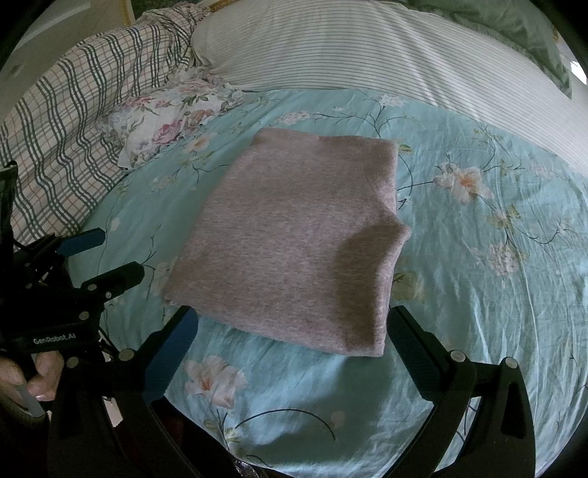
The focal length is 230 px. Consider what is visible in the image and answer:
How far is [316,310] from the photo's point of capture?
0.576 ft

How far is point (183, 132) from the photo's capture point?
0.542 m

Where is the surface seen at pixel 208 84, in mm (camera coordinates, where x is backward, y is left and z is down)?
(-585, 275, -526)

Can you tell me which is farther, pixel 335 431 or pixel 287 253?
pixel 287 253

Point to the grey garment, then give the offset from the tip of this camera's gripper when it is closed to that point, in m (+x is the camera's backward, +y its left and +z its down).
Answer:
[287, 235], offset (-0.085, 0.005, -0.043)

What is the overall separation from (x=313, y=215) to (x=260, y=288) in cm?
8.4

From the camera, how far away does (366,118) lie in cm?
40.3

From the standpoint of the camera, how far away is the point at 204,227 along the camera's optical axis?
23.7cm

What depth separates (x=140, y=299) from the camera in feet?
0.762

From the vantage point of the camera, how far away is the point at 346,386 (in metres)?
0.155

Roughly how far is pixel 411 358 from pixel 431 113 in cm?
53.2

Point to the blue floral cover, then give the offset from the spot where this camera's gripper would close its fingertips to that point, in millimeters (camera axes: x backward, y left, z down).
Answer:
(478, 257), offset (-56, -202, -20)

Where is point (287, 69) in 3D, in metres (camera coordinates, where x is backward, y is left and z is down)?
(-0.500, 0.012, -0.482)

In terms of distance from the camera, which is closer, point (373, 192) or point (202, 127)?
point (373, 192)

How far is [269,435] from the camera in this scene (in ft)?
0.457

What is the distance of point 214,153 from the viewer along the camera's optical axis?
0.433 m

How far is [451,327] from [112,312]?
1.289ft

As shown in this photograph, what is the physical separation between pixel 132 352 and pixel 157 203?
36.9 centimetres

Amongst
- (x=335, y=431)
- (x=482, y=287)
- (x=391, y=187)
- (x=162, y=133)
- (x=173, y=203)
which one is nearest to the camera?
(x=335, y=431)
